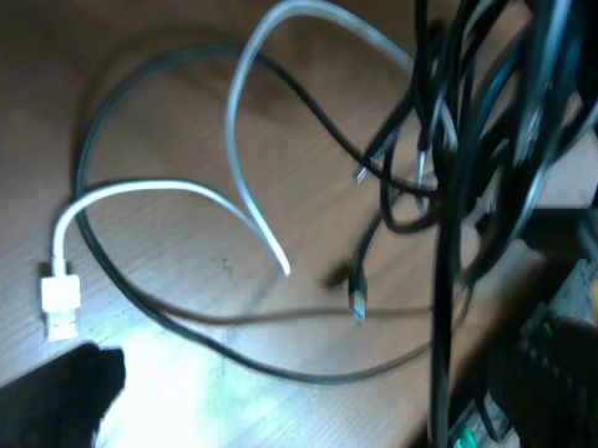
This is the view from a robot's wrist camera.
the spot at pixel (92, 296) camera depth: 18.9 cm
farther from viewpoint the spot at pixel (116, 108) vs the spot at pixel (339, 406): the spot at pixel (339, 406)
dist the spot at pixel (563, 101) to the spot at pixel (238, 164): 16.7 cm
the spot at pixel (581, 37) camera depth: 7.9 cm
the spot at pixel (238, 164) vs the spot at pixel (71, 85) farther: the spot at pixel (238, 164)
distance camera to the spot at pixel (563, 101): 8.1 cm
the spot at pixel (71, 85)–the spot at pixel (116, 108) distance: 2.0 cm
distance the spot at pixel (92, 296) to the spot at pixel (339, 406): 17.9 cm
